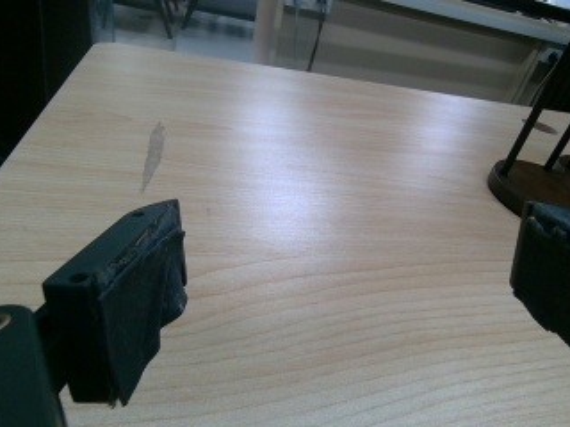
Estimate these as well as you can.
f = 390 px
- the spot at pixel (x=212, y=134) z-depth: 295mm
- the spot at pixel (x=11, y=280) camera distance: 159mm
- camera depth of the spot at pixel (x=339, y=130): 348mm
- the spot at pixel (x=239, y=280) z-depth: 180mm
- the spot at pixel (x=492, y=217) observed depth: 268mm
